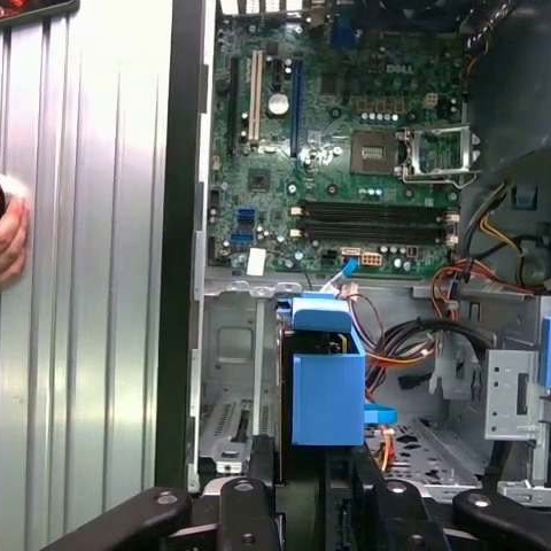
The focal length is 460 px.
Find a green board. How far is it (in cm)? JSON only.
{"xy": [365, 92], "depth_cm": 44.1}
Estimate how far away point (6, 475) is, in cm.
46.1
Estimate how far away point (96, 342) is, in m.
0.46
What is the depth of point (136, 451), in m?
0.46
